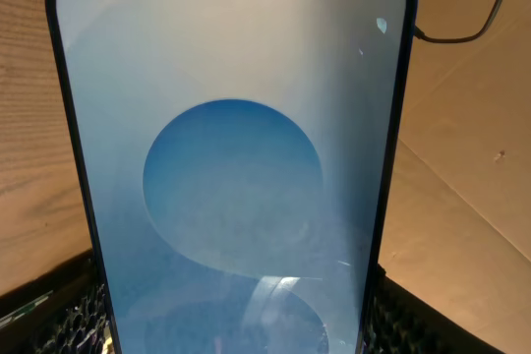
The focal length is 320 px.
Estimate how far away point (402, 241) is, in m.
0.804
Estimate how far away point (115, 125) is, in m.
0.075
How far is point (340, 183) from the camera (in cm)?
8.0
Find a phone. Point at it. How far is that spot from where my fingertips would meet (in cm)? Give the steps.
Where the fingertips would meet: pixel (235, 290), depth ≈ 9.5 cm
Phone: pixel (232, 96), depth ≈ 7.4 cm
Ahead = object depth - fingertip depth = 7.4 - 9.5 = -2.1 cm
Right of the fingertips ≈ 0.0 cm
Down from the fingertips ≈ -5.2 cm
Straight-line distance = √(ahead² + right² + down²) = √((-2.1)² + 0.0² + (-5.2)²) = 5.6 cm
